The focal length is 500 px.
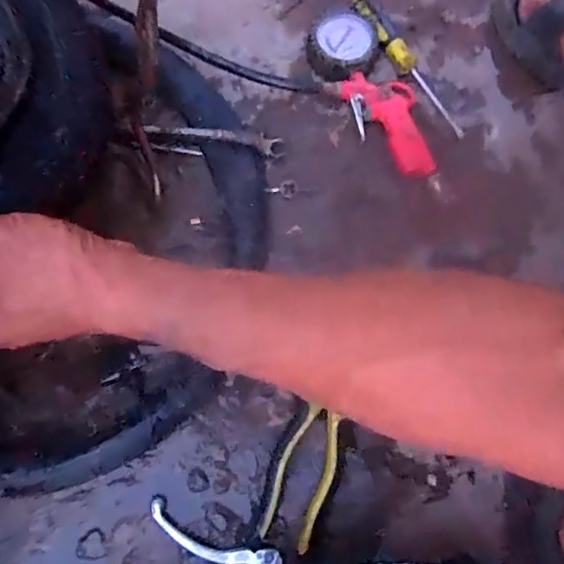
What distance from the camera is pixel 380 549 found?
1.321 feet

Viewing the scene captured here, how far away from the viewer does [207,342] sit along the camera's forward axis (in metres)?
0.249

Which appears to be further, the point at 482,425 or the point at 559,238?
the point at 559,238

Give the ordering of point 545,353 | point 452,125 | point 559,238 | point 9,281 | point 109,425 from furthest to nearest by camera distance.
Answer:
point 452,125 → point 559,238 → point 109,425 → point 9,281 → point 545,353

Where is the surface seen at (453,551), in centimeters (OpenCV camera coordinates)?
(13.6, 21.4, 39.8)

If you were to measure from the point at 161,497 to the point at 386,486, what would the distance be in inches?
7.43

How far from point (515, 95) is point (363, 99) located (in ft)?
0.556

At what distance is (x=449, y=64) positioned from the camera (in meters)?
0.548

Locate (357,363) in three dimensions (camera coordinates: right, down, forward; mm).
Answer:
(34, 37, 227)

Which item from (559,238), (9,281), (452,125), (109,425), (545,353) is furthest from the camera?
(452,125)

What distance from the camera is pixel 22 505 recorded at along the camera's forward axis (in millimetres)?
405

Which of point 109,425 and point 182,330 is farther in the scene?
point 109,425

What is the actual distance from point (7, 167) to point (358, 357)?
0.389 meters

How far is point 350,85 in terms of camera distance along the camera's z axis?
50.8 cm

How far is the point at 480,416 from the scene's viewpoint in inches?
8.64

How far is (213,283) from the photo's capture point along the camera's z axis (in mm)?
261

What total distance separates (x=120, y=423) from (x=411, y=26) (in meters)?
0.513

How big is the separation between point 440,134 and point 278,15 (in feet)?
0.742

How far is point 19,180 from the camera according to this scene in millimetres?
461

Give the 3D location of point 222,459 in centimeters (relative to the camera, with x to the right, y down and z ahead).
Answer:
(-5.0, 15.0, 42.4)

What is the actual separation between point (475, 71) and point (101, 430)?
519 millimetres

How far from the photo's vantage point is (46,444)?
1.310 ft

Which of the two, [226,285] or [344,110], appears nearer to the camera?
[226,285]
